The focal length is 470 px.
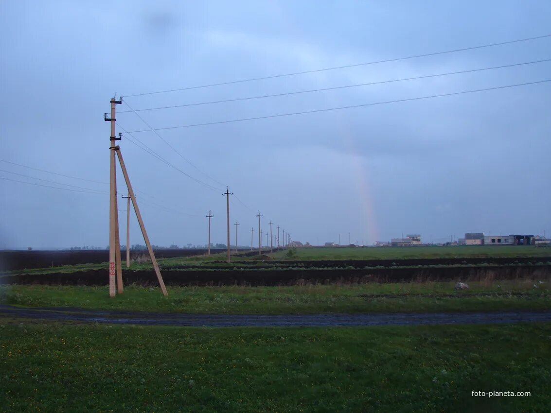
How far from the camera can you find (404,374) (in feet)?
34.9

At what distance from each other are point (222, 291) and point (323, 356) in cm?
1585

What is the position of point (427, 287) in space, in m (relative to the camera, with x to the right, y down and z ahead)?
(8.71, 4.68, 26.80)

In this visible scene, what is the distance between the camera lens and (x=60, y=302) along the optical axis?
21125 mm

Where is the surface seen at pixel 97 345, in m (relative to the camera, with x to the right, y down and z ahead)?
(-4.79, 3.75, 12.55)

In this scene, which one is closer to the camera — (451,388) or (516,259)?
(451,388)

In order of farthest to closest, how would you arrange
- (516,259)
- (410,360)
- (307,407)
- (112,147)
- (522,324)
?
(516,259) > (112,147) > (522,324) > (410,360) > (307,407)

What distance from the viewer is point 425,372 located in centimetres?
1071

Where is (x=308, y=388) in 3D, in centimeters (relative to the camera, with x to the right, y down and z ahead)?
(70, 392, 1003)

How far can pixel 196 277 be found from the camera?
37125 mm

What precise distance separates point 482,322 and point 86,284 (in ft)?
85.7

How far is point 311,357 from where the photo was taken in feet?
38.2

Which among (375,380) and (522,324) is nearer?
(375,380)

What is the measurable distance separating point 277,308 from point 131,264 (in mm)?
40938

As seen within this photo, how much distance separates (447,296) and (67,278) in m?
27.9

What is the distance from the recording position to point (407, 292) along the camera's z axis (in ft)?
81.9

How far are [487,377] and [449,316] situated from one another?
7046 mm

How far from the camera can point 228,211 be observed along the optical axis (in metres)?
62.9

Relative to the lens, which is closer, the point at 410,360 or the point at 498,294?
the point at 410,360

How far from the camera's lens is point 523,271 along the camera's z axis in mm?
33875

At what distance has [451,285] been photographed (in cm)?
2762

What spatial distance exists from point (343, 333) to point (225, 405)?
17.3 feet

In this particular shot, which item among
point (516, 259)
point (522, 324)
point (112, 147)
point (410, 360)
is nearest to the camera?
point (410, 360)
